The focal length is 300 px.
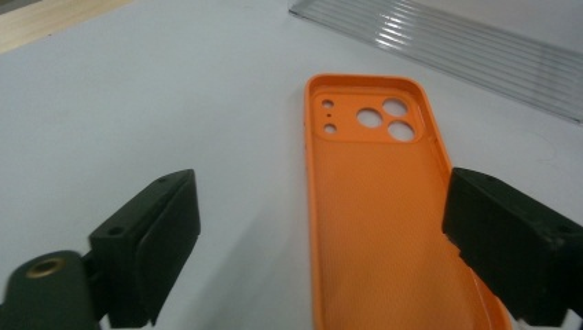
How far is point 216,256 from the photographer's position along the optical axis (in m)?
0.130

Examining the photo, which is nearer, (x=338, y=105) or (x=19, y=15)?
(x=338, y=105)

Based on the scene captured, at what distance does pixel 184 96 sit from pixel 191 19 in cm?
9.5

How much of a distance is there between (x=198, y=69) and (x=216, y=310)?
0.156 meters

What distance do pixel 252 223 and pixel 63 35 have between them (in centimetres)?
21.1

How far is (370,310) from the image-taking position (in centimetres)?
12.1

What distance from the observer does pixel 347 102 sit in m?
0.192

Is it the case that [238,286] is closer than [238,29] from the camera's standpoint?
Yes

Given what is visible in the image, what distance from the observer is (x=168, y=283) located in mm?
75

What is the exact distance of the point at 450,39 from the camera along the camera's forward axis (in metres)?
0.249

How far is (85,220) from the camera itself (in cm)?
13.6

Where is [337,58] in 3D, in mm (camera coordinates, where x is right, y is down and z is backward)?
(35, -80, -224)

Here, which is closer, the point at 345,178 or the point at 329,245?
the point at 329,245

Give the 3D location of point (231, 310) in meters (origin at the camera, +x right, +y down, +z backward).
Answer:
(-0.024, 0.058, -0.118)

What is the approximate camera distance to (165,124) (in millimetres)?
174

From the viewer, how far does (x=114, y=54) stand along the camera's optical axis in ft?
0.689

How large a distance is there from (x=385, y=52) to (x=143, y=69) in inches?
7.04
